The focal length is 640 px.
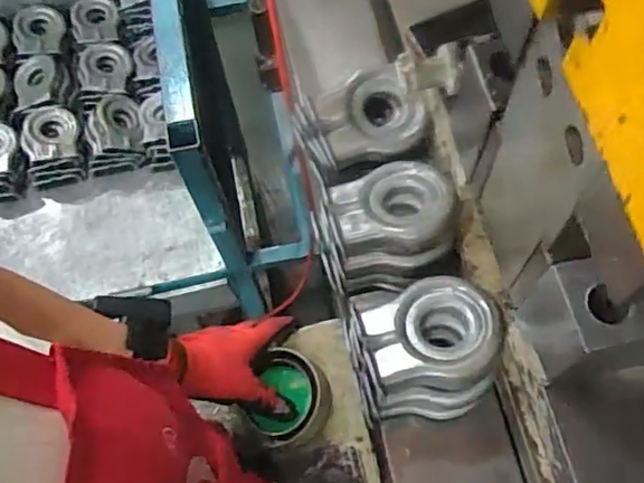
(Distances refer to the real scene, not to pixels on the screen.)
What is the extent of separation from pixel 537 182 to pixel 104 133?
801 mm

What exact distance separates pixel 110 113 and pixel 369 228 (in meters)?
0.73

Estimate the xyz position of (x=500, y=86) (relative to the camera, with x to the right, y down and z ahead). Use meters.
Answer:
(0.127, -0.110, 0.458)

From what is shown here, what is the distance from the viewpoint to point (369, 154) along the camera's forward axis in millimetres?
652

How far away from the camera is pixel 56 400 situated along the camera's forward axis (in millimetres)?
262

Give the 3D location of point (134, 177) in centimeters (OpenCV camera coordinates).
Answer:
(-34.8, -11.9, 119.4)

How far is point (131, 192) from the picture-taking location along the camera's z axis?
118.1 centimetres

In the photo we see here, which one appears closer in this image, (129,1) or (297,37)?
(297,37)

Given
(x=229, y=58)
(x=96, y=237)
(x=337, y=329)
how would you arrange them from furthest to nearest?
1. (x=229, y=58)
2. (x=96, y=237)
3. (x=337, y=329)

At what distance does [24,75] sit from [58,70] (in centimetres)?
6.4

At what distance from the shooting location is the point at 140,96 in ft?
3.86

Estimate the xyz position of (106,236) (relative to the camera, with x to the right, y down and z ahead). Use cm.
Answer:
(-37.9, -0.9, 113.1)

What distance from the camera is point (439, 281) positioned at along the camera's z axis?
57.9cm

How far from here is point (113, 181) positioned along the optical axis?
1.19 m

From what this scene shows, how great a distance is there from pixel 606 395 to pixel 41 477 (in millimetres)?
394

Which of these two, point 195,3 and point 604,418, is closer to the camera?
point 604,418

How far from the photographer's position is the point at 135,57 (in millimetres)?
1216

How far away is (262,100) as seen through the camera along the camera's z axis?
192.6 centimetres

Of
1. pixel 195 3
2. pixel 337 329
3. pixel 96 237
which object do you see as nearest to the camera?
pixel 337 329

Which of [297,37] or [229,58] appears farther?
[229,58]

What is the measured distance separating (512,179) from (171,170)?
74.0 cm

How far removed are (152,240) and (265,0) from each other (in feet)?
1.63

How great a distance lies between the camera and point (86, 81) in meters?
1.18
